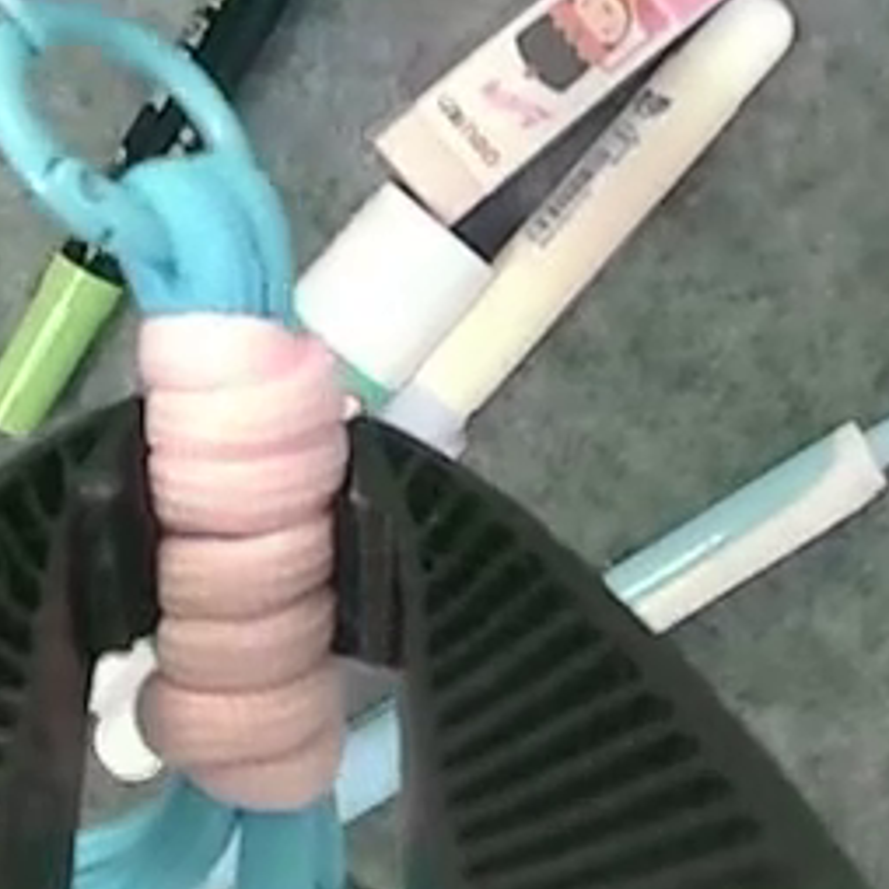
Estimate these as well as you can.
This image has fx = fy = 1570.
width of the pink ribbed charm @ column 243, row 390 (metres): 0.014
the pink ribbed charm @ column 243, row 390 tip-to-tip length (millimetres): 41
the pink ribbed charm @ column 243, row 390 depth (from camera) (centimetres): 12.5
